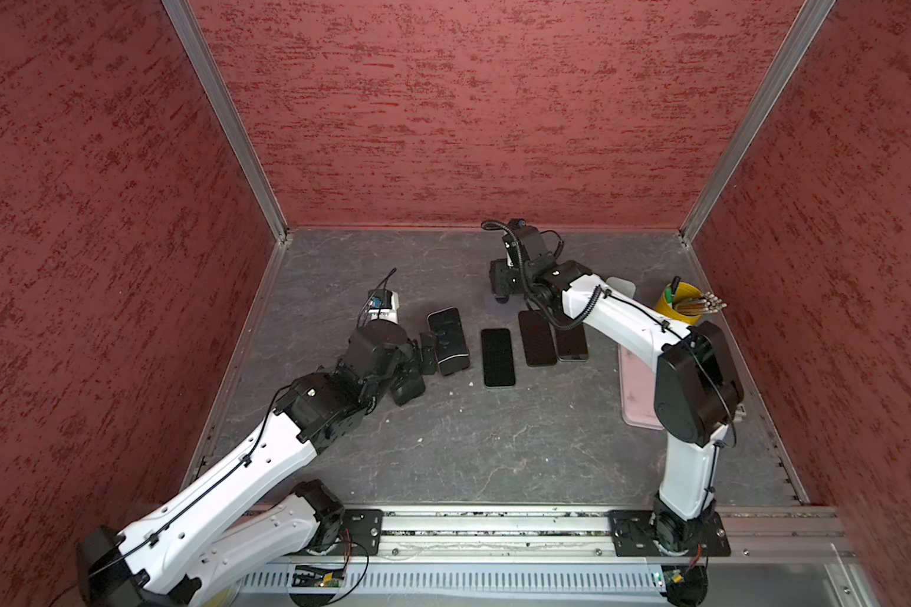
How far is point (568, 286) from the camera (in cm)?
64.5
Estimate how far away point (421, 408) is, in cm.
90.3
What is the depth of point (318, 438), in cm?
49.5
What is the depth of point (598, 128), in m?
1.005
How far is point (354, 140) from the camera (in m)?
1.034
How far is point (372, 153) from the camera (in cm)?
106.4
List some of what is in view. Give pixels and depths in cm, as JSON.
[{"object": "black phone", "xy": [445, 329], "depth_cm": 90.5}]
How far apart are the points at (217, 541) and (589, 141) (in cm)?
101.8
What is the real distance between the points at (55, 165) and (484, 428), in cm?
81.4
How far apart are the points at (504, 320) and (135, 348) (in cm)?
72.7
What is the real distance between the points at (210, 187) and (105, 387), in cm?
45.5
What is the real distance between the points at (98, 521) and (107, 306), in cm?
32.9
